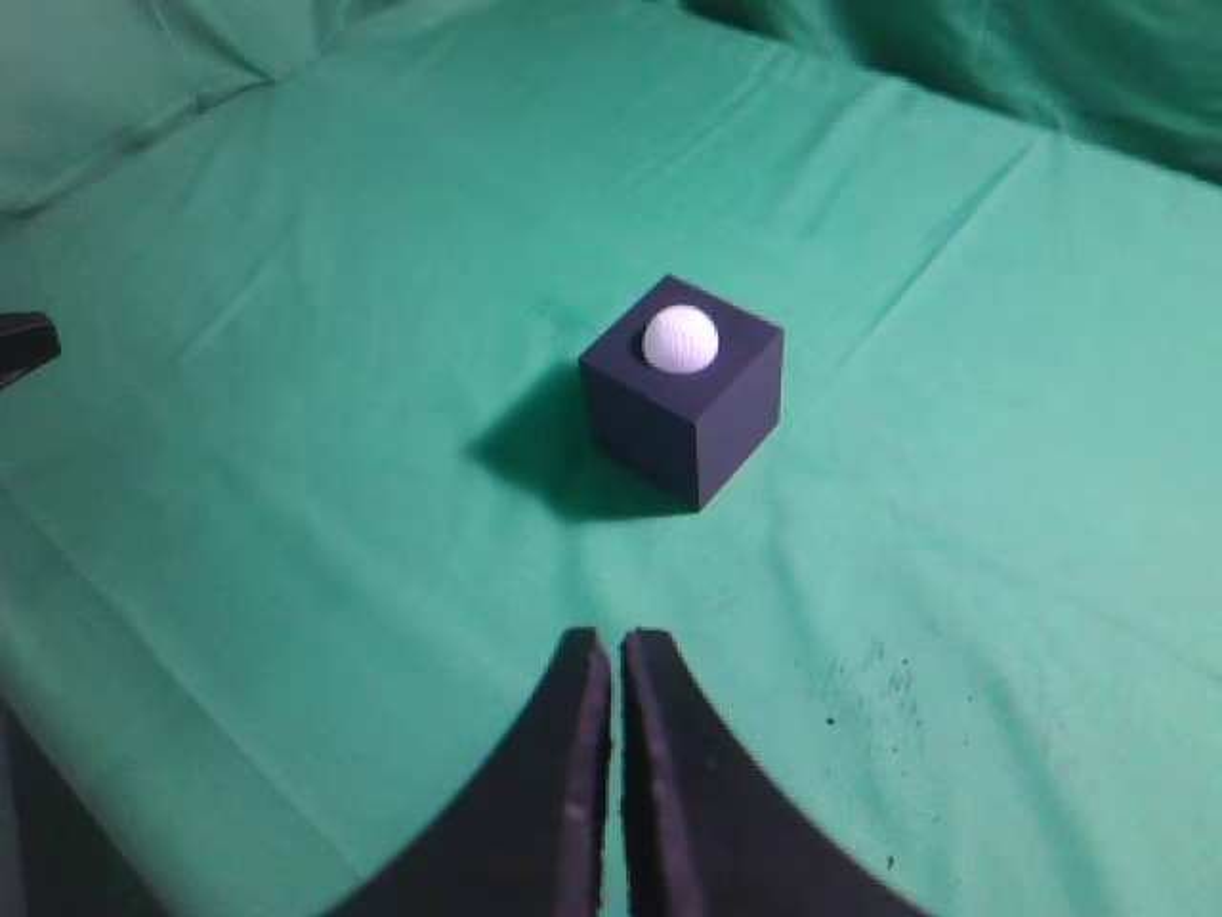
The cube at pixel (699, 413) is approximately 0.11 meters in width.
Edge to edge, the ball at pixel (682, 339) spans 0.04 meters.
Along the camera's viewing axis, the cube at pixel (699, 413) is 0.47 meters out.
